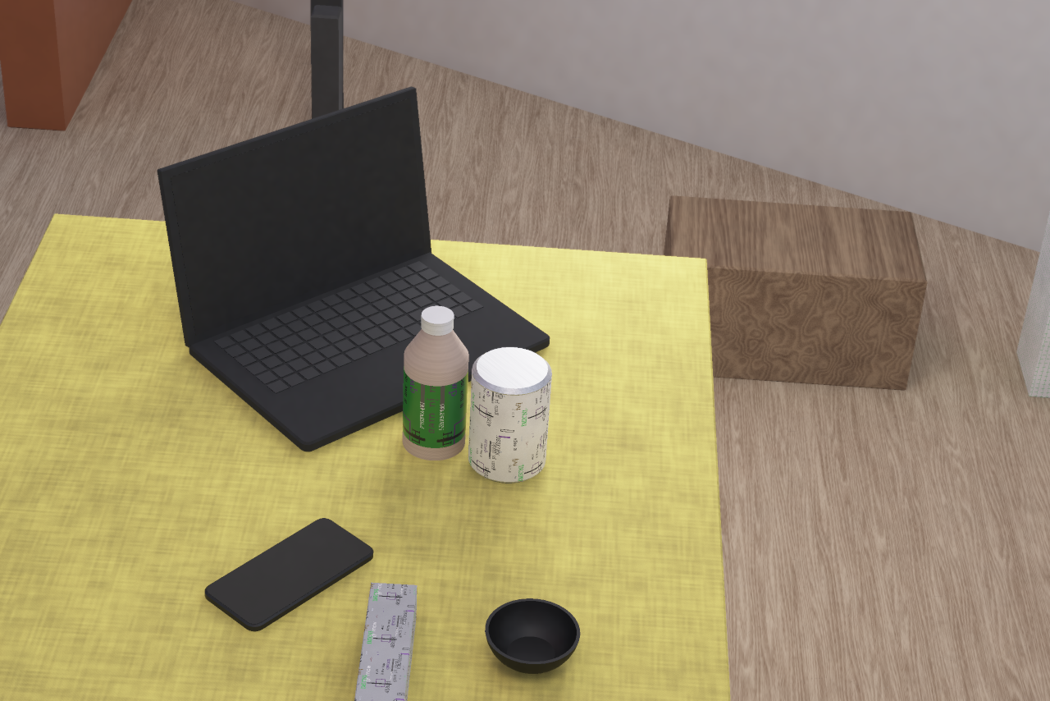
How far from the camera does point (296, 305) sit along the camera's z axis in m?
2.043

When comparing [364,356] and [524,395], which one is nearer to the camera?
[524,395]

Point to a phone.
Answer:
[288, 574]

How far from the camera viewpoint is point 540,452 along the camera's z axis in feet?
6.006

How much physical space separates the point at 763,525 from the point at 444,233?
104.3 cm

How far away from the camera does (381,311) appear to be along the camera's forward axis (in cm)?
204.2

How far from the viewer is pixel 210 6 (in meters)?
4.747

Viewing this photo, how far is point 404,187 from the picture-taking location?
2091 mm

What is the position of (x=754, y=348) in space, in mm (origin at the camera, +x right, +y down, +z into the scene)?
(414, -4, 3519)

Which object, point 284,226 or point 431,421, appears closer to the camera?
point 431,421

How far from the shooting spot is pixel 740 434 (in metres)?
3.423

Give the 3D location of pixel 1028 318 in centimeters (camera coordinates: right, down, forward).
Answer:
(93.0, -6.0, 360.3)

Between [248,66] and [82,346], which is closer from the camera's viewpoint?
[82,346]

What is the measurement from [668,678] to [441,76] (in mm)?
3024

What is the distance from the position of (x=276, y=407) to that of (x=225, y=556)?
21.0cm

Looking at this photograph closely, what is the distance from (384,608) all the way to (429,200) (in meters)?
2.465

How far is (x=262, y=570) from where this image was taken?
67.09 inches

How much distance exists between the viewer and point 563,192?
13.418ft

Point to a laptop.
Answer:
[319,268]
